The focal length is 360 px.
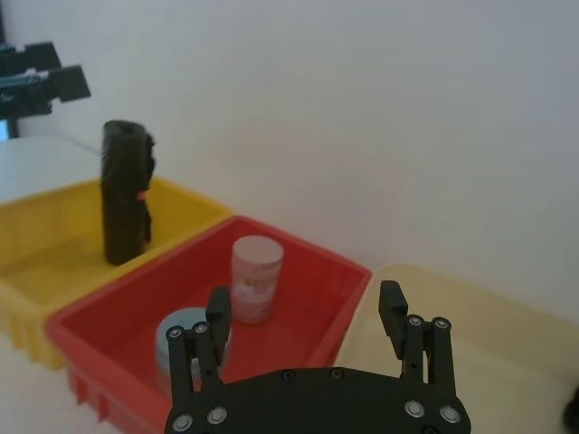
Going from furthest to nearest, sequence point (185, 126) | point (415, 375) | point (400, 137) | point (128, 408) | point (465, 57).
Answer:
1. point (185, 126)
2. point (400, 137)
3. point (465, 57)
4. point (128, 408)
5. point (415, 375)

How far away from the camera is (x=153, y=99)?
55.4 cm

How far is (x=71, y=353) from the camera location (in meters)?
0.23

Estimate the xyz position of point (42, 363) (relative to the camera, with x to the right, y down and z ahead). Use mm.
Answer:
(-199, 119, 288)

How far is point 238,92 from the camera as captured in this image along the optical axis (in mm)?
461

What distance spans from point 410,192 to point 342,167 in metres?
0.08

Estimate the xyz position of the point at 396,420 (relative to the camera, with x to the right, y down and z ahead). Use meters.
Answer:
(0.030, 0.056, 0.097)

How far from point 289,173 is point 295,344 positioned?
0.723ft

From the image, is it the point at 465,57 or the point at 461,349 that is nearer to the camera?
the point at 465,57

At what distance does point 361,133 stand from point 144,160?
0.23 meters

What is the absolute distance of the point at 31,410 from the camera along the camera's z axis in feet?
0.84

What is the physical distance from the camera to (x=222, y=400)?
0.11 m

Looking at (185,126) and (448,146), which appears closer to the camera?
(448,146)

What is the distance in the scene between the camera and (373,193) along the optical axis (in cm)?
42.6

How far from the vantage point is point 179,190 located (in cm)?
46.5

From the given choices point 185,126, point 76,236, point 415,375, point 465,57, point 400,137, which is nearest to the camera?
point 415,375

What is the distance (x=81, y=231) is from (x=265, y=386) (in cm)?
42.1

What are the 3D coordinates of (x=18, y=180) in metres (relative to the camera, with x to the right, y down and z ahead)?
(-0.423, -0.058, 0.556)

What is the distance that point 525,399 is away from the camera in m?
0.35

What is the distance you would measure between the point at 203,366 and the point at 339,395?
55 mm

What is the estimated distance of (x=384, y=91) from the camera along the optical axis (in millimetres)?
372
